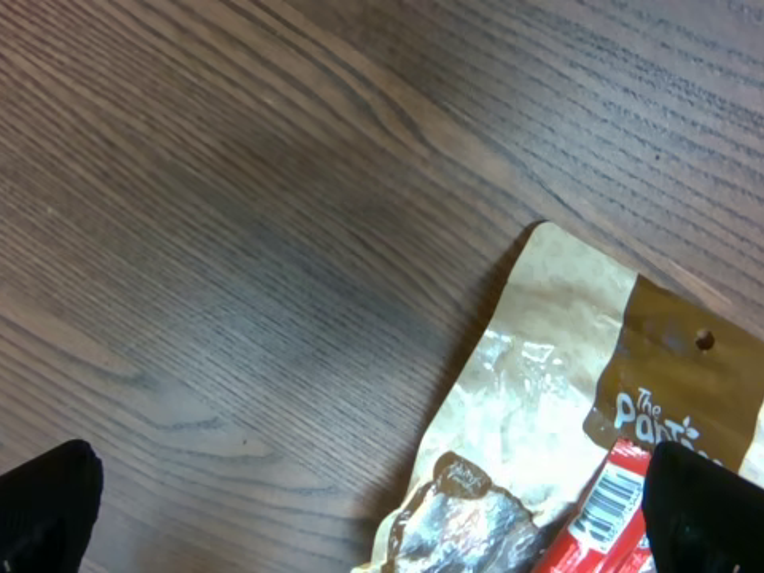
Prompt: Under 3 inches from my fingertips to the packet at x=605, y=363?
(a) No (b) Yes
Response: (a)

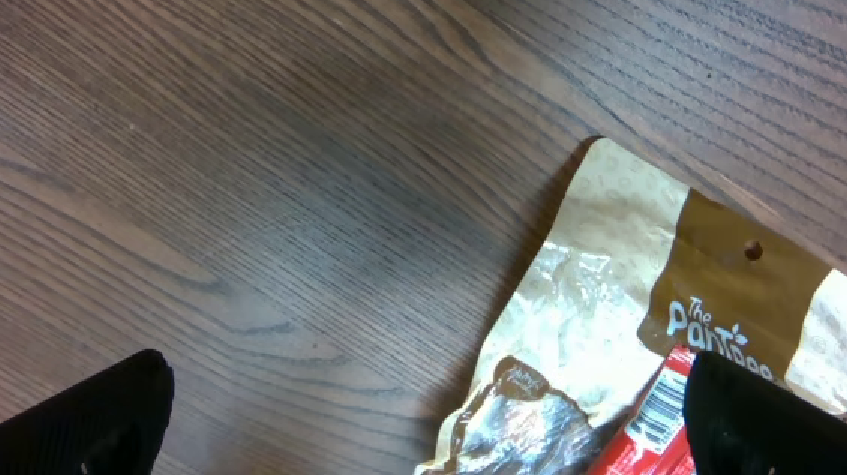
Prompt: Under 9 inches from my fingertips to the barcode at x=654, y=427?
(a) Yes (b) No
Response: (a)

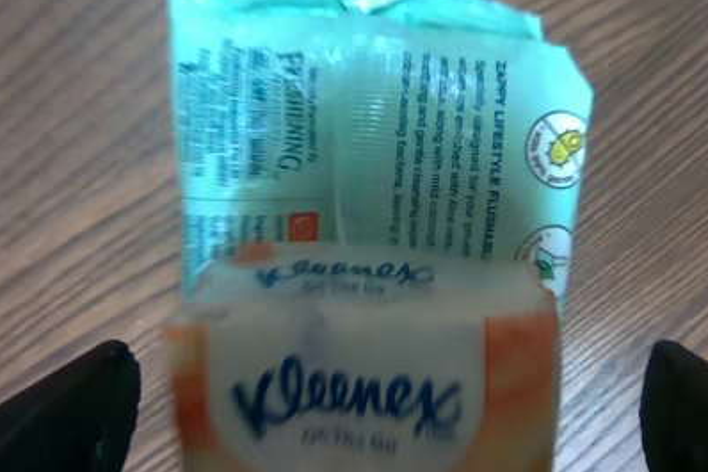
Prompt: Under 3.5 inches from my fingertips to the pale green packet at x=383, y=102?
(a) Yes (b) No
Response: (a)

